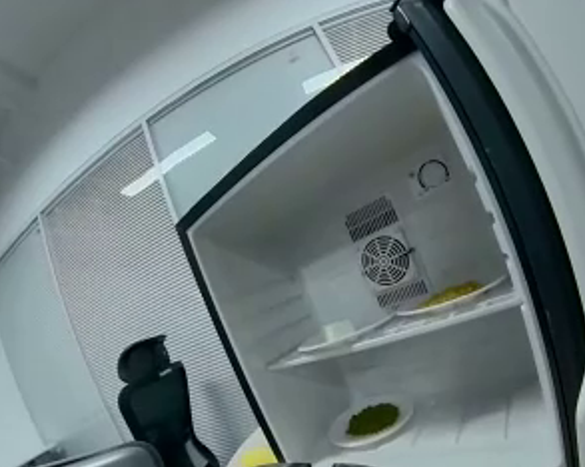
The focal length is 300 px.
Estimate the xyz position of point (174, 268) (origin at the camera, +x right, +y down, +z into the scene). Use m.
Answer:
(-0.659, 0.175, 1.645)

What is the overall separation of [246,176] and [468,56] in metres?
0.260

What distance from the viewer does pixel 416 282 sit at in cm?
45.2

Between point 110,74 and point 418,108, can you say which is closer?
point 418,108

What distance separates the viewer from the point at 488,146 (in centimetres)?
17.6

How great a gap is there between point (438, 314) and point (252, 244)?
0.330m

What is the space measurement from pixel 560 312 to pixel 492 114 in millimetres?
131

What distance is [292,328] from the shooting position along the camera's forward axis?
507 millimetres

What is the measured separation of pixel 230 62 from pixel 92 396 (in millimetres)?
2317

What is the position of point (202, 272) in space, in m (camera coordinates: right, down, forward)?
(-0.133, 0.054, 0.440)

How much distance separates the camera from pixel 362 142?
36.9cm

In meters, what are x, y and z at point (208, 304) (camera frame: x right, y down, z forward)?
(-0.127, 0.102, 0.437)

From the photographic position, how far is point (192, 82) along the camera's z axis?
5.763ft

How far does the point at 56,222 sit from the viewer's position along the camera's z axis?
6.501 ft

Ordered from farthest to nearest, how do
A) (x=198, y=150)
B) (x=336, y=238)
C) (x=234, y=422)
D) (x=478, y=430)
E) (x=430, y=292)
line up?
1. (x=198, y=150)
2. (x=234, y=422)
3. (x=336, y=238)
4. (x=430, y=292)
5. (x=478, y=430)

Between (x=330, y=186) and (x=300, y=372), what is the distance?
30.8cm

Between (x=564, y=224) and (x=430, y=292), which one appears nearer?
(x=564, y=224)

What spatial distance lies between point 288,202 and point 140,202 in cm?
158.7

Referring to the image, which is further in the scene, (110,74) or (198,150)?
(110,74)

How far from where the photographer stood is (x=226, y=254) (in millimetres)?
482

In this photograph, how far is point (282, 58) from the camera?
1.669 meters

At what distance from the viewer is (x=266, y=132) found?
1614mm

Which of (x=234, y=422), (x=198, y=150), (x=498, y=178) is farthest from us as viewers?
(x=198, y=150)
